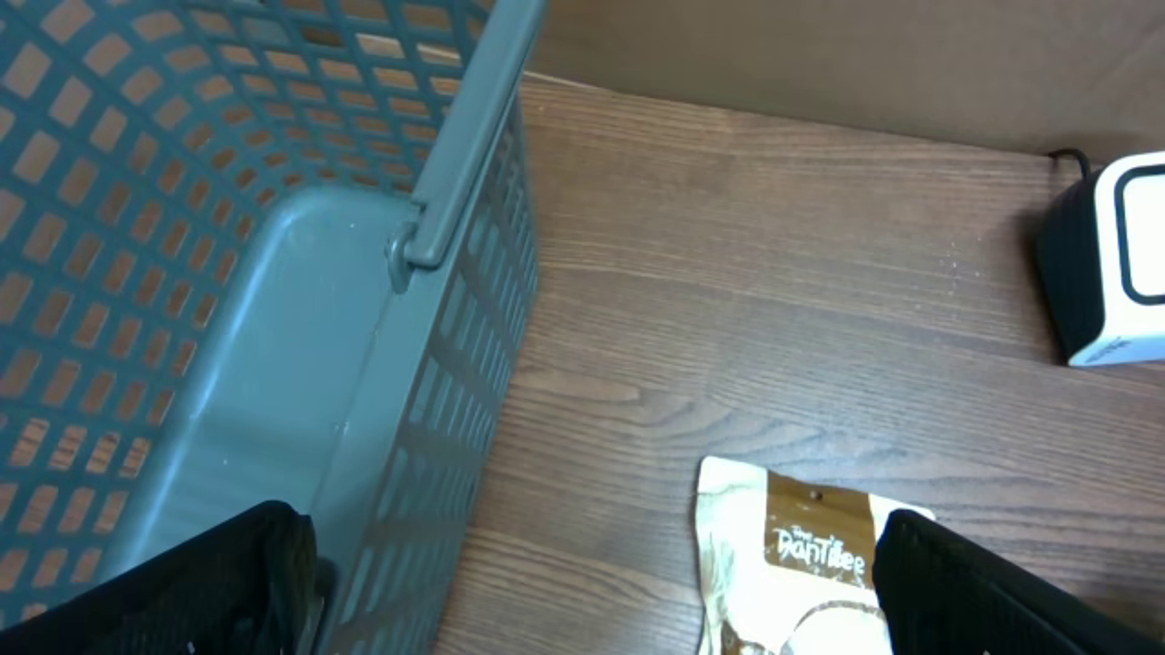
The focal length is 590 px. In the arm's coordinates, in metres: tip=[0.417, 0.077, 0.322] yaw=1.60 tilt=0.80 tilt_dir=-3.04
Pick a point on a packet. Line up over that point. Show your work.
Packet: at (787, 530)
Spot straight below the gripper: (617, 538)
Gap right in the image ≈ 0.106 m
Gap up in the image ≈ 0.006 m
Image right, in the arm's axes = (cos(yaw), sin(yaw)) = (cos(1.60), sin(1.60)) = (-0.029, 1.000)
Image up, in the arm's axes = (-sin(yaw), cos(yaw)) = (-1.000, -0.029)
Move = gap right × image right + gap up × image up = 0.106 × (-0.029, 1.000) + 0.006 × (-1.000, -0.029) = (-0.009, 0.106) m
Goal = tip + move = (0.417, 0.077) + (-0.009, 0.106) = (0.408, 0.183) m
Distance to move = √((-0.009)² + 0.106²) = 0.106 m
Lined up to begin with (within 0.02 m)? 0.106 ≥ 0.02, so no
